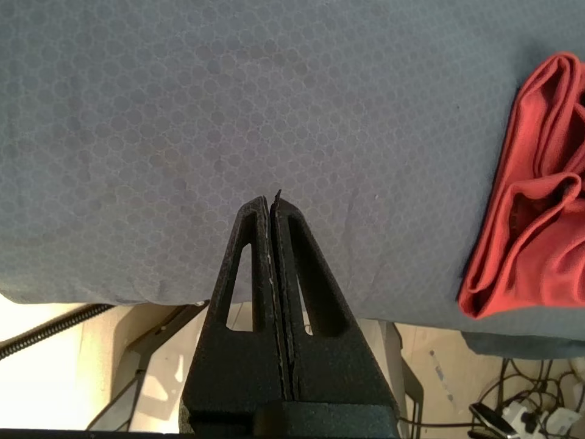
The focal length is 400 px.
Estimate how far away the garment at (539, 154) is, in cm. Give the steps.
Real size ≈ 16.8 cm
Opposite edges: (539, 64), (539, 306)
Size in the image = 306 - 64 = 242 px
Distance = focal length × real size / size in the image = 400 × 16.8 / 242 = 27.8 cm
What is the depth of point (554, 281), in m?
0.268
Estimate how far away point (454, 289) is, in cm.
29.3
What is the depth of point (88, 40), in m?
0.172
